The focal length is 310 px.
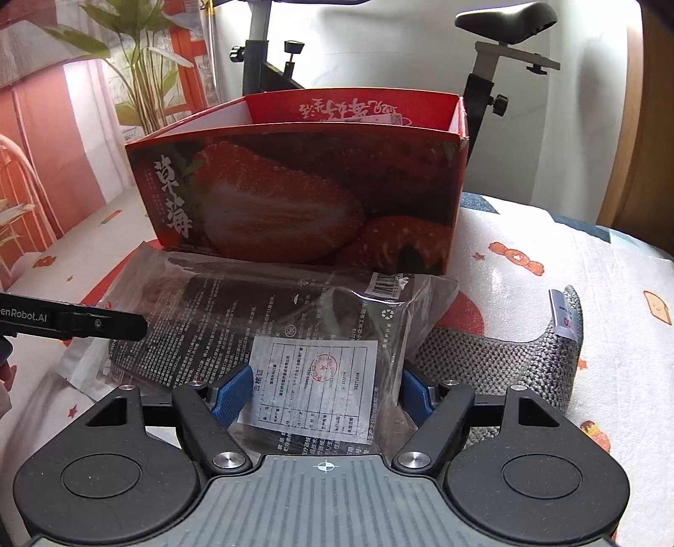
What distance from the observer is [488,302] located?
225 mm

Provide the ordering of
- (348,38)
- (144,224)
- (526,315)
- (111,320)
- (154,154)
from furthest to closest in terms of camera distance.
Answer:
(348,38) → (144,224) → (154,154) → (526,315) → (111,320)

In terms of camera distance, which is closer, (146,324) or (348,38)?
(146,324)

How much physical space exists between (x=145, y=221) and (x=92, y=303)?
0.169 m

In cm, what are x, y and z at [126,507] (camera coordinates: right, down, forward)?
(-3.5, 3.7, 3.8)

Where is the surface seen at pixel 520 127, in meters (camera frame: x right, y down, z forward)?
(0.635, -0.536, 0.752)

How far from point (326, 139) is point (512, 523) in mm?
198

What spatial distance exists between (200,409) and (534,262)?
30.6 cm

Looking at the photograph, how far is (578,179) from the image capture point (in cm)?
48.5

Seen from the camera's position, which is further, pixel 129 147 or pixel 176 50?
pixel 176 50

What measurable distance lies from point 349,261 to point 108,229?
1.311ft

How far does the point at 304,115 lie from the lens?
1.256ft

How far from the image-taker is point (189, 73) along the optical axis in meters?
0.568

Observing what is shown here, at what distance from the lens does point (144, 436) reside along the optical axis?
59 mm

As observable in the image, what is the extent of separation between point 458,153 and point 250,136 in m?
0.137

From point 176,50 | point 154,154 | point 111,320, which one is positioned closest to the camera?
point 111,320

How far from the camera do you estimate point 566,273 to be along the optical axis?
0.240 m

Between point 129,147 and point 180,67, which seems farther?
point 180,67

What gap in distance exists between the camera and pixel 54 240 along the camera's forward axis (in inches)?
16.19

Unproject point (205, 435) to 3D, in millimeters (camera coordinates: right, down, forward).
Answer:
(-27, 33, 65)

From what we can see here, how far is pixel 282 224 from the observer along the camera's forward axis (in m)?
0.237

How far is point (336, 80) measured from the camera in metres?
0.891

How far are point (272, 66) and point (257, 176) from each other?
2.357 feet
